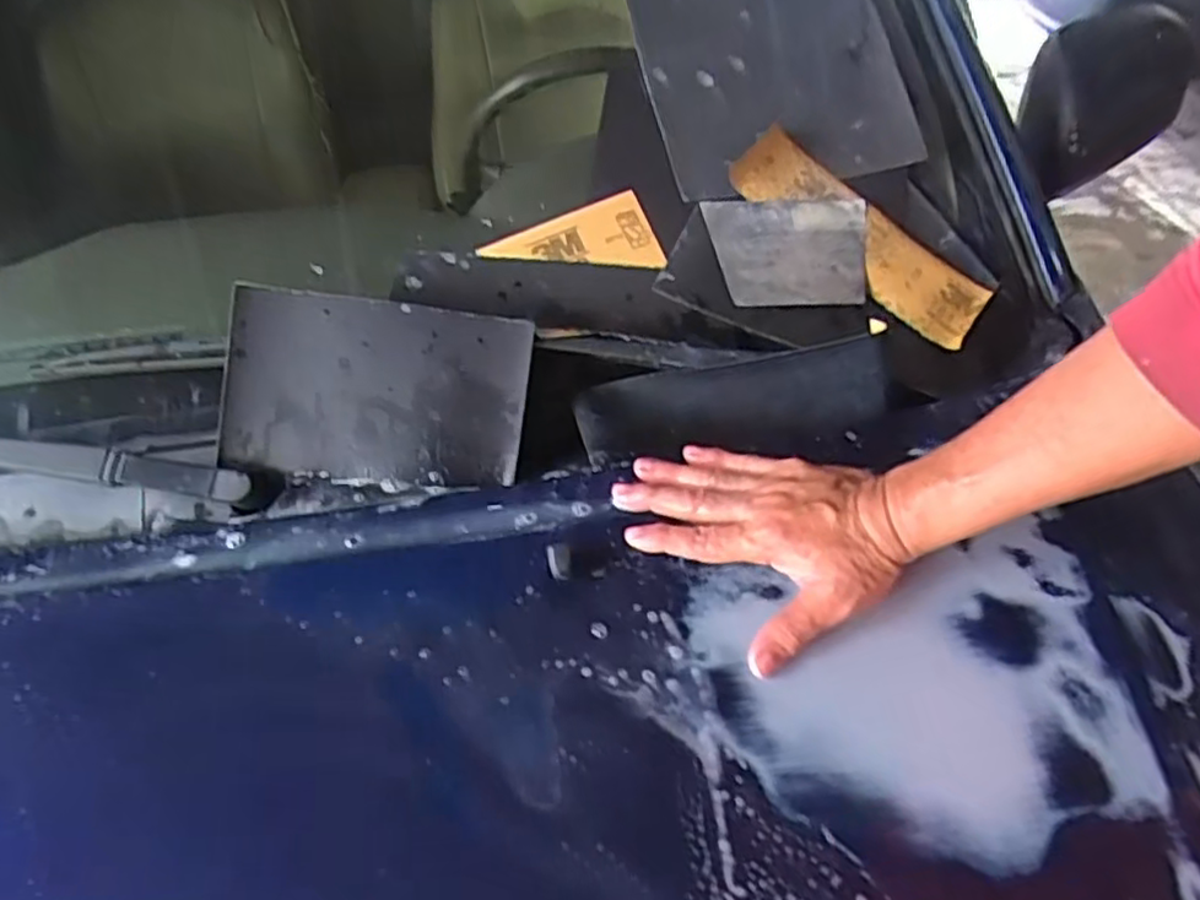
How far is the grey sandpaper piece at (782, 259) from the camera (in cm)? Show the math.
Endpoints: (709, 240), (866, 236)
Actual size ≈ 13.3 cm
Size in the image = √((866 − 709)² + (240 − 236)²) = 157 px
Focal length ≈ 810 px
Distance = focal length × actual size / size in the image = 810 × 13.3 / 157 = 68.6 cm
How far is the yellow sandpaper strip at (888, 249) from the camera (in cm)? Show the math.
Endpoints: (745, 152), (972, 326)
Actual size ≈ 24.8 cm
Size in the image = √((972 − 745)² + (326 − 152)²) = 286 px
Distance = focal length × actual size / size in the image = 810 × 24.8 / 286 = 70.2 cm
